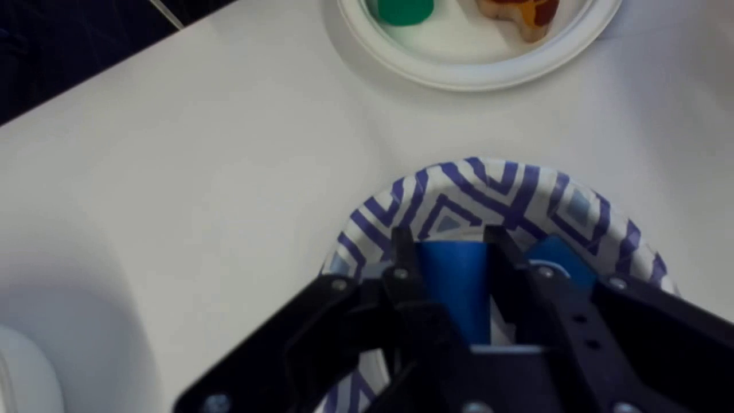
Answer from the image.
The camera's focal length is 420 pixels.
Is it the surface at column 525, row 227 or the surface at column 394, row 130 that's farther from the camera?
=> The surface at column 394, row 130
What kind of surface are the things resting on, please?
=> They are resting on a smooth, white tabletop.
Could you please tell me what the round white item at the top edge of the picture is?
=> It is a white plate.
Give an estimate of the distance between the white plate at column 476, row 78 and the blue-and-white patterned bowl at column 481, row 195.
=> Roughly 6.7 centimetres
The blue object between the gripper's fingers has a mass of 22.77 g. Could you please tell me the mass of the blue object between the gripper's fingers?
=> 22.77 g
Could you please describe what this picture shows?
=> A black gripper is holding a blue object over a patterned dish on a pale surface, with part of a white plate holding small colourful items at the top.
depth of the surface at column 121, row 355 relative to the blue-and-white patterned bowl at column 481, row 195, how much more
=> Roughly 4.0 centimetres
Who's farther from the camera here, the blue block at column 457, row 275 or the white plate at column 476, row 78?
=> The white plate
